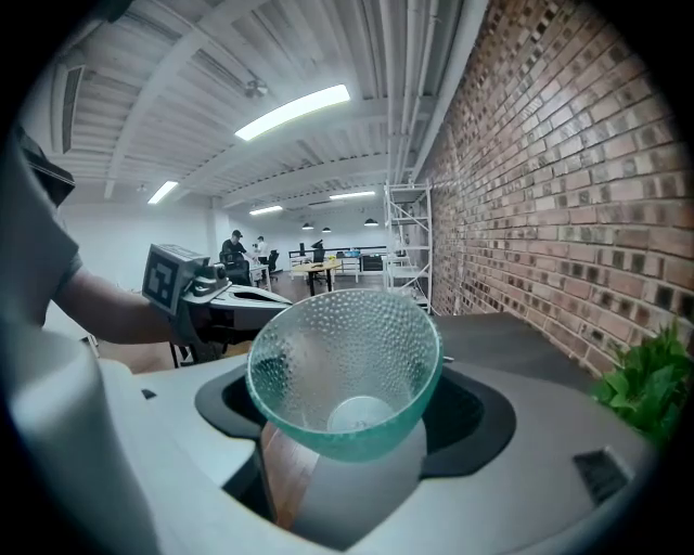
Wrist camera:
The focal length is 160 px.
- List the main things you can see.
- Glass-like bowl, gripper, person's arm, square black-and-white marker, plant, brick wall, shelving, desks, people, ceiling lights
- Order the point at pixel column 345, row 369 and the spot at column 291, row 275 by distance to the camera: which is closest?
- the point at pixel column 345, row 369
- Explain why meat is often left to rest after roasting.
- Resting lets the juices settle back through the meat, so less runs out when it is carved.
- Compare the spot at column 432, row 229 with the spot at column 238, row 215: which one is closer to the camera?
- the spot at column 432, row 229
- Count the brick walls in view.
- One
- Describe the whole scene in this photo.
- A fisheye view shows a textured, greenish see-through bowl held close to the camera, with a person's arm and a second gripper-like device on the left. Behind it is a bright, white-walled workspace with desks, a few people and a metal shelving unit. A brick wall runs along the right side, with a green plant near the bottom.
